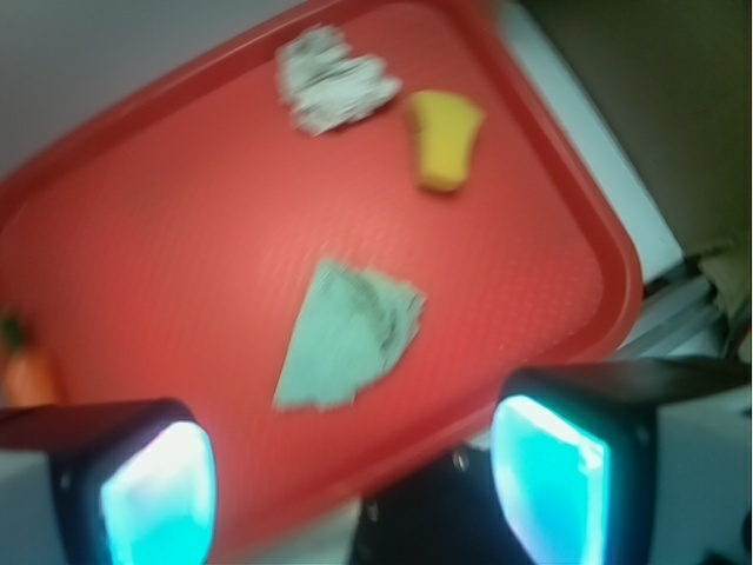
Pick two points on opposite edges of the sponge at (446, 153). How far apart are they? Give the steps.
Real size ≈ 6.2 cm
Edges: (446, 92), (446, 191)
Size in the image = 191 - 92 = 99 px
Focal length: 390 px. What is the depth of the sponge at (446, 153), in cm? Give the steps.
Distance from the camera = focal length × real size / size in the image = 390 × 6.2 / 99 = 24.4 cm
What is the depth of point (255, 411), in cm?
24.8
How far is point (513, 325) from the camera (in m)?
0.249
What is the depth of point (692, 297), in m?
0.238
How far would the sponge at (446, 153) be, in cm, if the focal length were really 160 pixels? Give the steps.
Distance from the camera = focal length × real size / size in the image = 160 × 6.2 / 99 = 10.0 cm
